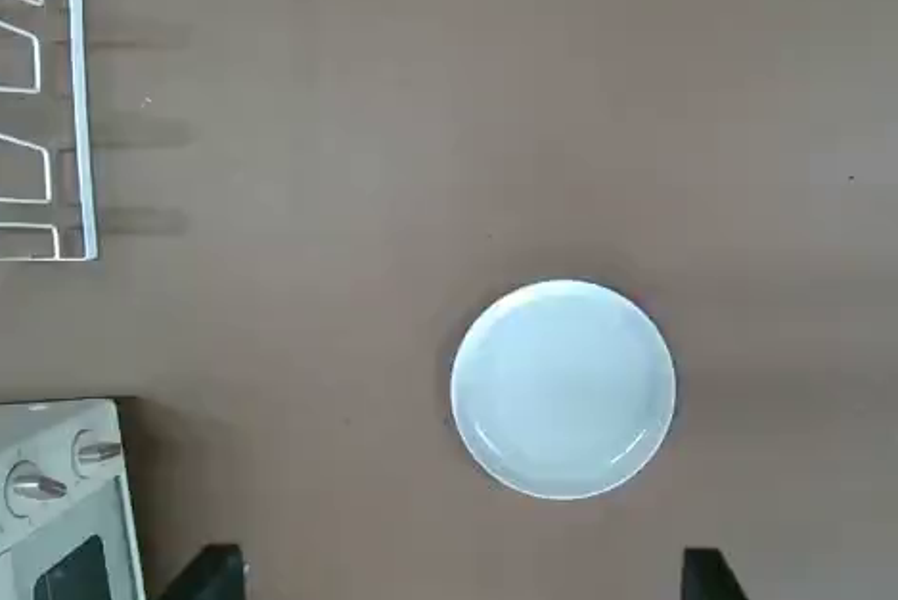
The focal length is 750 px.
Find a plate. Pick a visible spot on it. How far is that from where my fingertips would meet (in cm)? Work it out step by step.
Where the fingertips would meet: pixel (467, 558), depth ≈ 15.6 cm
Plate: pixel (565, 388), depth ≈ 62.2 cm
Ahead = object depth - fingertip depth = 62.2 - 15.6 = 46.6 cm
Right of the fingertips ≈ 5.7 cm
Down from the fingertips ≈ 0.8 cm
Distance = √(ahead² + right² + down²) = √(46.6² + 5.7² + 0.8²) = 47.0 cm
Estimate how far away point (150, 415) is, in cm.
64.1
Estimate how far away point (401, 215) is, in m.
0.613
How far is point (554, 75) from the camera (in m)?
0.595
